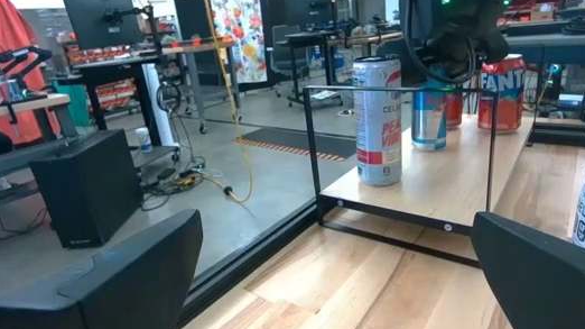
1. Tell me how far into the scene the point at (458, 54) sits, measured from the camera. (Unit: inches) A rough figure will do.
18 in
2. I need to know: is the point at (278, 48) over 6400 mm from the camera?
no
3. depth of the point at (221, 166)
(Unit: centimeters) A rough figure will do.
304 cm
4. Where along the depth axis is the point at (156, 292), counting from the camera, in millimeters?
80 mm
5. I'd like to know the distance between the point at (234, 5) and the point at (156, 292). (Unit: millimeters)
5433 mm
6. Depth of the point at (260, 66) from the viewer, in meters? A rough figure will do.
5.65 m
